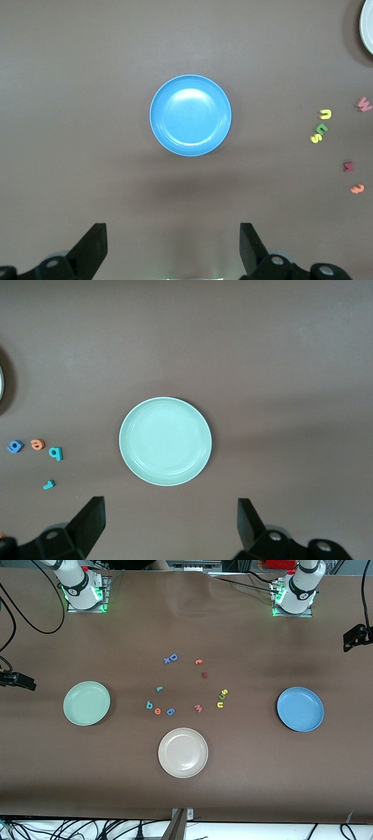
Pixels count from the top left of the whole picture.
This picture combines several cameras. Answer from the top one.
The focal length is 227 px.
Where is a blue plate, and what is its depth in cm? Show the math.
Position in the image: (190, 115)
Edge pixels: (149, 115), (231, 115)
Span in the image = 231 - 149 = 82 px
True span ~ 19.9 cm
Depth = focal length * true span / span in the image = 227 * 19.9 / 82 = 55.1 cm
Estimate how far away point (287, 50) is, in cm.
53.4
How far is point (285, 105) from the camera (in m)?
0.559
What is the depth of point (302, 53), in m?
0.534
